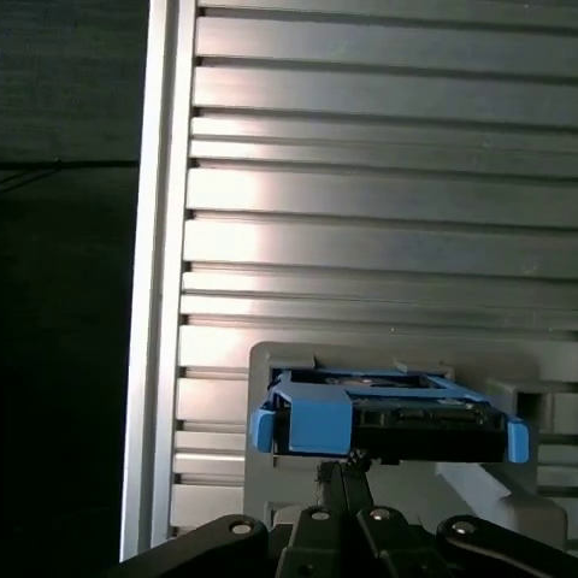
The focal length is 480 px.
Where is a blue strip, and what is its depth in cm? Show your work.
Pixel: (517, 428)
Opposite edges: (517, 418), (519, 462)
Span in pixels = √((519 − 517)² + (462 − 418)²) = 44 px
Physical span ≈ 1.8 cm
Depth = focal length × physical span ÷ span in pixels = 480 × 1.8 ÷ 44 = 19.6 cm
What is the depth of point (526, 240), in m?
0.363
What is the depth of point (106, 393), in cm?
112.7
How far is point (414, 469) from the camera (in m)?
0.349
